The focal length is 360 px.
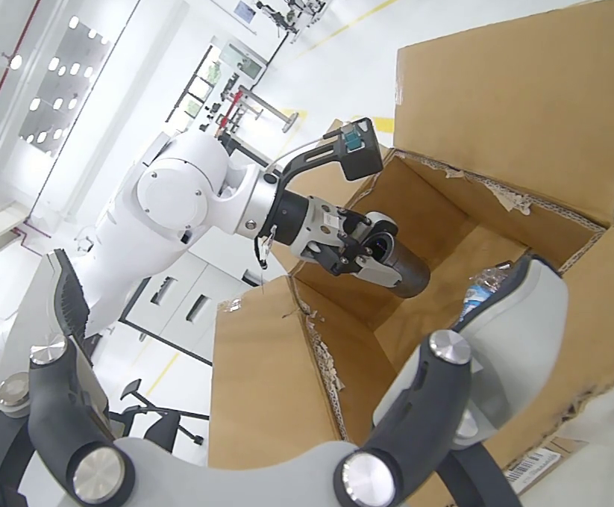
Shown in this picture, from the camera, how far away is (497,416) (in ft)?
0.28

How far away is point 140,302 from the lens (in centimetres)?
108.1

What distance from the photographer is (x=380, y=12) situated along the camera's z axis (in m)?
3.45

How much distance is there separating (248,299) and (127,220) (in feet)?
0.73

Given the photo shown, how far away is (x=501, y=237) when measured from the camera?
49.2 centimetres

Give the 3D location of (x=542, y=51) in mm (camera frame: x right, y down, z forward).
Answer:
(148, -124, 236)

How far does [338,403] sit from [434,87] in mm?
309

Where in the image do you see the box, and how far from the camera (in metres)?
(512, 68), 0.265 metres

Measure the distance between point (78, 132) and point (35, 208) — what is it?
59.62 inches

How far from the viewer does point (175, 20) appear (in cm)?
465.5

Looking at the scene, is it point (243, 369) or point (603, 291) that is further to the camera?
point (243, 369)

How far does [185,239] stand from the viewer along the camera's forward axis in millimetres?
391

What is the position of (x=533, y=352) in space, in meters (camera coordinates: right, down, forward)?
(0.046, 0.020, 0.085)

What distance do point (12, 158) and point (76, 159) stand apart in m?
1.03

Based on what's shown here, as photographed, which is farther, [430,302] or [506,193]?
[430,302]

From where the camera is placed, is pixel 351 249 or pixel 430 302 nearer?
pixel 351 249

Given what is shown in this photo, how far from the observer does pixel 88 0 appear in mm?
4334

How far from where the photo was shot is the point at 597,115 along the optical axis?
0.22 metres
